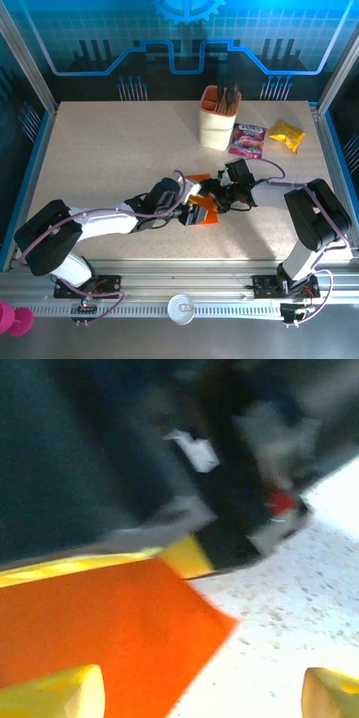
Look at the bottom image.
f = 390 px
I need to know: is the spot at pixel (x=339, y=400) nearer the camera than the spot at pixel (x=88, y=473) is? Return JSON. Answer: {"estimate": false}
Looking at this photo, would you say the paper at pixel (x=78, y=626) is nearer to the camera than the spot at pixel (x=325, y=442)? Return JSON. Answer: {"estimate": false}
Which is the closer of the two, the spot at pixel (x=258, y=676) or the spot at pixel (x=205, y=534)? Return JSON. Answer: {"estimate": "spot at pixel (x=205, y=534)"}
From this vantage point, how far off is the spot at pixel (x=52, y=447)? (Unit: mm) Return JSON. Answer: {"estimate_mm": 67}
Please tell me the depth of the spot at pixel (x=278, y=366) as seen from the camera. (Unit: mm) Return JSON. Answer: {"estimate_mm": 90}
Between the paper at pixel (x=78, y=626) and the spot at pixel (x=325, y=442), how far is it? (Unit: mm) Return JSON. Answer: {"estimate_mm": 123}
